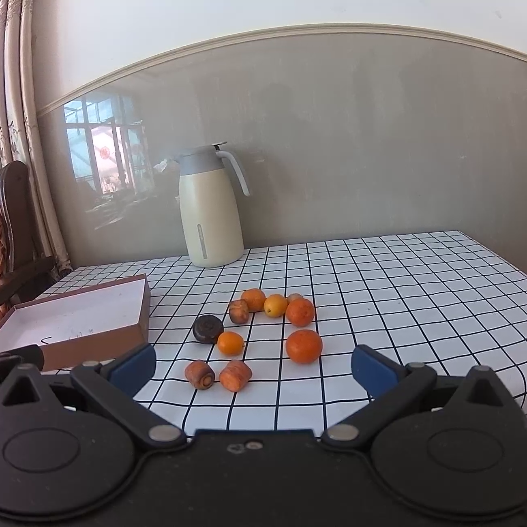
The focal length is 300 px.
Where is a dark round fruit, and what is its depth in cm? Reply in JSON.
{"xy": [206, 328], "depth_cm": 40.6}
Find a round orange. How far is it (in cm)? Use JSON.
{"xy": [303, 346], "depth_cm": 33.2}
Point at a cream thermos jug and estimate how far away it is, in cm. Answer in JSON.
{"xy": [206, 198], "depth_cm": 63.1}
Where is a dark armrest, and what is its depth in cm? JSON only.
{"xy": [9, 284], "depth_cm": 61.8}
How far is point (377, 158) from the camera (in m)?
0.67
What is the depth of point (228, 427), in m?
0.27
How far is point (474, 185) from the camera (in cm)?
64.6
